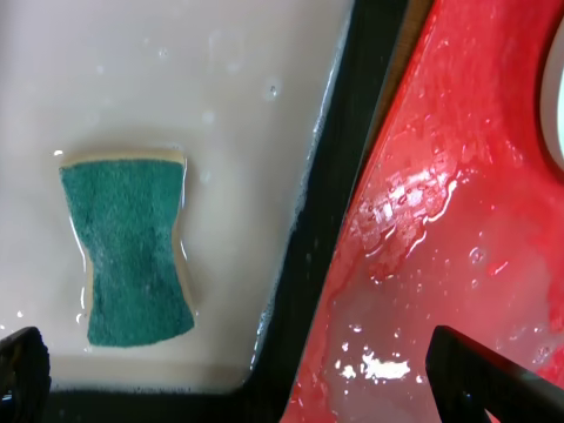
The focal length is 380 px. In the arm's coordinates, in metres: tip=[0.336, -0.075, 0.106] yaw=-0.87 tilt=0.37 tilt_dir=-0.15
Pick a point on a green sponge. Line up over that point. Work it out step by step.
Green sponge: pixel (131, 254)
Spot straight below the gripper: (178, 232)
Offset right in the image ≈ -0.025 m
Offset up in the image ≈ -0.003 m
Image right, in the arm's axes = (cos(yaw), sin(yaw)) = (cos(-0.87), sin(-0.87)) = (0.645, -0.764)
Image up, in the arm's axes = (-sin(yaw), cos(yaw)) = (0.764, 0.645)
Move = offset right · image right + offset up · image up = -0.025 · (0.645, -0.764) + (-0.003) · (0.764, 0.645) = (-0.018, 0.017) m
Target = tip + move = (0.336, -0.075) + (-0.018, 0.017) = (0.318, -0.058) m
Distance to move = √((-0.018)² + 0.017²) = 0.025 m
Lined up to begin with (within 0.02 m)? 0.025 ≥ 0.02, so no
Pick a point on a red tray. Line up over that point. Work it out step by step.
Red tray: pixel (449, 235)
Spot straight below the gripper: (178, 232)
Offset right in the image ≈ 0.181 m
Offset up in the image ≈ -0.015 m
Image right, in the arm's axes = (cos(yaw), sin(yaw)) = (cos(-0.87), sin(-0.87)) = (0.645, -0.764)
Image up, in the arm's axes = (-sin(yaw), cos(yaw)) = (0.764, 0.645)
Move = offset right · image right + offset up · image up = 0.181 · (0.645, -0.764) + (-0.015) · (0.764, 0.645) = (0.105, -0.148) m
Target = tip + move = (0.336, -0.075) + (0.105, -0.148) = (0.441, -0.223) m
Distance to move = √(0.105² + (-0.148)²) = 0.181 m
Lined up to begin with (within 0.02 m)? 0.181 ≥ 0.02, so no
